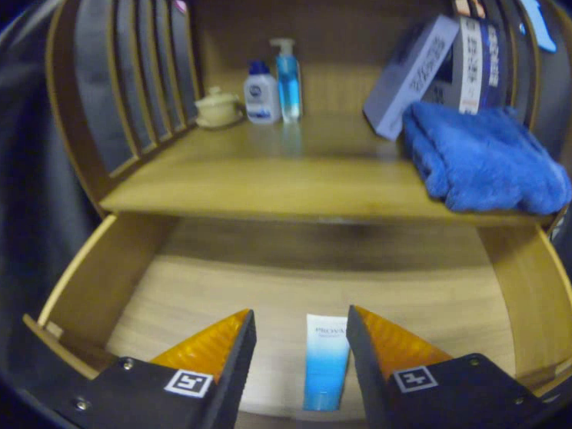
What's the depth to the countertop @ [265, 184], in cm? 24.7 cm.
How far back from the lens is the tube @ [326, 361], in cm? 19.6 cm.
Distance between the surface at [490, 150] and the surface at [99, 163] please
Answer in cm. 41.9 cm.
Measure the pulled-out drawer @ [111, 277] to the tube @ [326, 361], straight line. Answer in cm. 26.8 cm.
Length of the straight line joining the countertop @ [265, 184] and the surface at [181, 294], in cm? 18.5 cm.
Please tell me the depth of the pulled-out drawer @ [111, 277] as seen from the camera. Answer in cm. 24.8 cm.
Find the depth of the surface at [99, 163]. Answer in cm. 24.0 cm.
